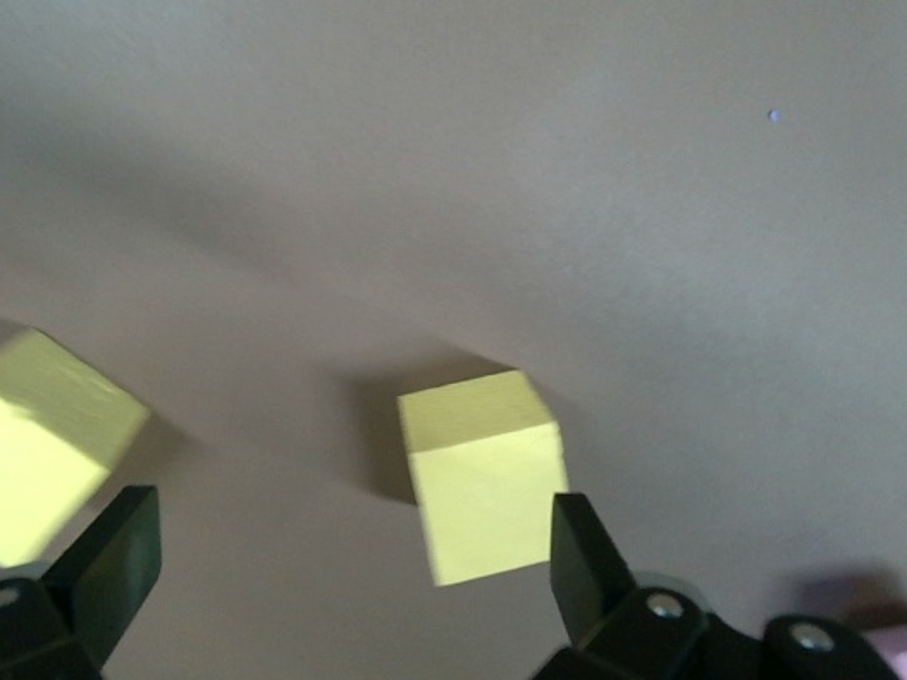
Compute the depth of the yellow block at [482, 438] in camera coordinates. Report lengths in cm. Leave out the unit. 26.5
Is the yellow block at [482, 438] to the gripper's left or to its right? right
